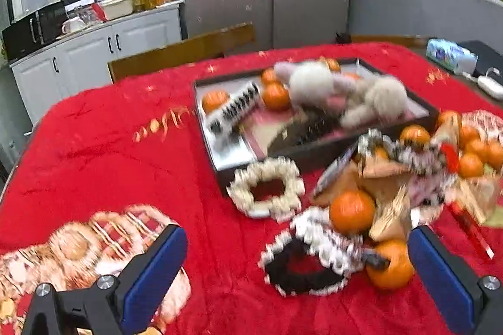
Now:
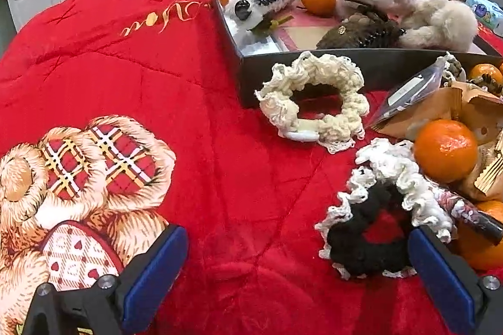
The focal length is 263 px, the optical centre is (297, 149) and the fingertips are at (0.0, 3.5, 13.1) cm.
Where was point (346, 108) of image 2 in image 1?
[287, 191]
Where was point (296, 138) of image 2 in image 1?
[254, 215]
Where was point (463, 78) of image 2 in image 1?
[388, 146]
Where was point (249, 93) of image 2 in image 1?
[224, 189]
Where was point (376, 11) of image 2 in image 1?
[315, 107]
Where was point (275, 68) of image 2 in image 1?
[236, 172]
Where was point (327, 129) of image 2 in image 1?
[274, 207]
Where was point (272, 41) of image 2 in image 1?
[243, 140]
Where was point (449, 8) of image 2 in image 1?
[377, 86]
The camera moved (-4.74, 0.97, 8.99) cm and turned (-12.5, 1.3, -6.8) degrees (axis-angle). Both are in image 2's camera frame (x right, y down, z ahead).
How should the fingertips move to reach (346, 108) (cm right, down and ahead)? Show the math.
Same point in image 1: (287, 191)
Lens distortion: small
Corrected for the turn = (287, 191) rotated by (12.5, -1.3, 6.8) degrees = (280, 132)
Disparity in x = 280 - 346 = -66 px
Pixels from centre = 280 - 297 = -17 px
Depth = (focal length * move right - pixels from centre * move ahead) / disparity = (263 * (-4.74) - (-17) * 8.99) / (-66) = (-1246.62 - (-152.83)) / (-66) = -1093.79 / (-66) = 16.6 cm
Right of the camera = (x - centre x) * depth / focal length = (346 - 297) * 16.6 / 263 = 3.1 cm
Down from the camera = (y - centre y) * depth / focal length = (108 - 149) * 16.6 / 263 = -2.6 cm
From the fingertips = (right, down, depth) - fingertips = (3.1, -2.6, 16.6) - (0.0, 3.5, 13.1) = (3.1, -6.1, 3.5) cm
Between the fingers? no
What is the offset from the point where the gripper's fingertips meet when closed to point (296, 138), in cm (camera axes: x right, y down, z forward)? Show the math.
Same point in image 1: (254, 215)
Lens distortion: small
Corrected for the turn = (254, 215) rotated by (12.5, -1.3, 6.8) degrees = (245, 151)
Disparity in x = 245 - 296 = -51 px
Pixels from centre = 245 - 297 = -52 px
Depth = (focal length * move right - pixels from centre * move ahead) / disparity = (263 * (-4.74) - (-52) * 8.99) / (-51) = (-1246.62 - (-467.48)) / (-51) = -779.14 / (-51) = 15.3 cm
Right of the camera = (x - centre x) * depth / focal length = (296 - 297) * 15.3 / 263 = -0.1 cm
Down from the camera = (y - centre y) * depth / focal length = (138 - 149) * 15.3 / 263 = -0.6 cm
From the fingertips = (right, down, depth) - fingertips = (-0.1, -0.6, 15.3) - (0.0, 3.5, 13.1) = (-0.1, -4.1, 2.2) cm
Between the fingers? no
